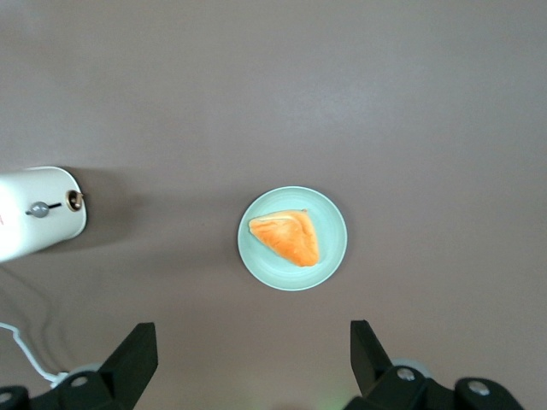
- How wide is the plate from the gripper's point of view? No need to be exact.
- ~202 mm
- How far into the scene is the toaster, counting from the camera? No need to be exact.
- ~472 mm
